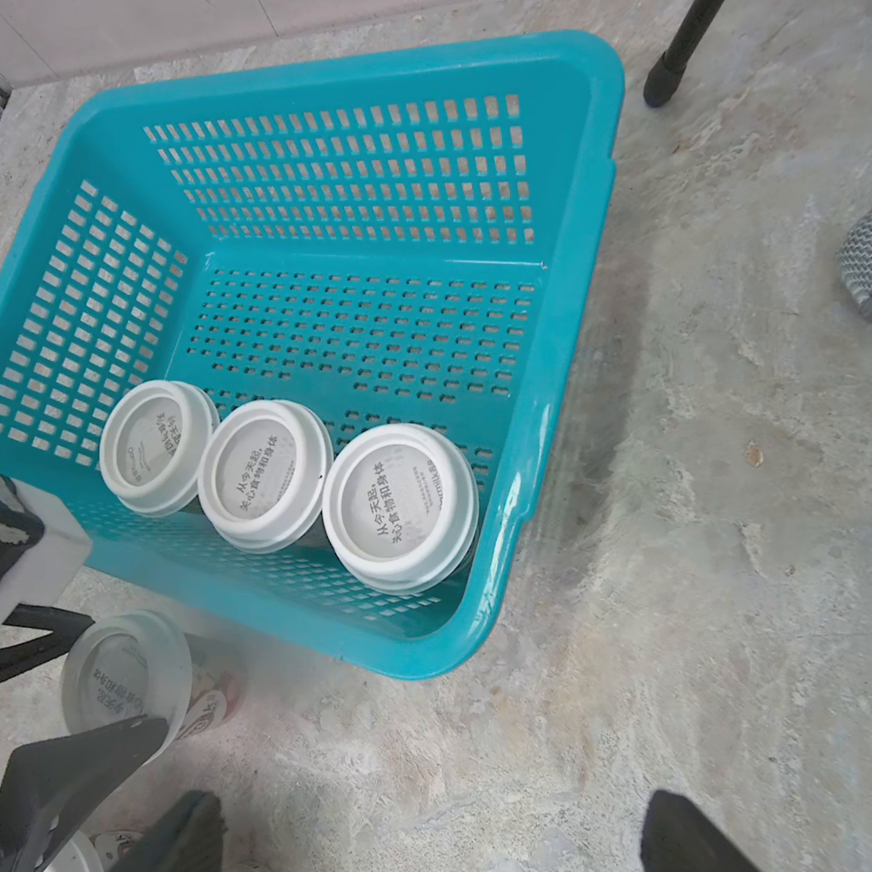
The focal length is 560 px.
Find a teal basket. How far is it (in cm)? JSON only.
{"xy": [319, 235], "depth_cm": 38.4}
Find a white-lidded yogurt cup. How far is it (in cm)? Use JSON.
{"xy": [402, 487], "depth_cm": 25.6}
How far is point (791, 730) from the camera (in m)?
0.243
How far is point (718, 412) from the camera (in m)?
0.286
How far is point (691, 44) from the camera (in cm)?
30.3
